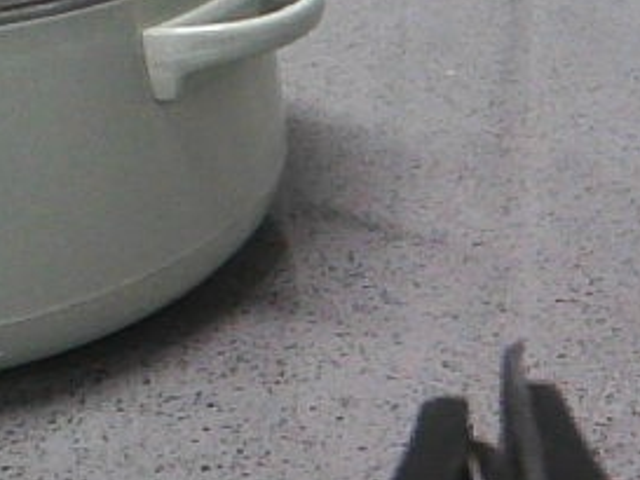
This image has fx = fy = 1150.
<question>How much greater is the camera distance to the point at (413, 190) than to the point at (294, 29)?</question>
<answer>roughly 149 millimeters</answer>
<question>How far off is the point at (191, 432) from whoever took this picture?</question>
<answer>roughly 393 millimeters</answer>
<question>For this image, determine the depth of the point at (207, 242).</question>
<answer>roughly 424 millimeters</answer>
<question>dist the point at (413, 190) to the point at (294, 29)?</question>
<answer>roughly 164 millimeters</answer>
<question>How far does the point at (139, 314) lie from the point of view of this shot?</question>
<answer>roughly 416 millimeters</answer>
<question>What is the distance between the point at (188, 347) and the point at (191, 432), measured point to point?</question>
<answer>roughly 45 millimeters</answer>
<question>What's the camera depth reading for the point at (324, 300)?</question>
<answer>roughly 454 millimeters</answer>
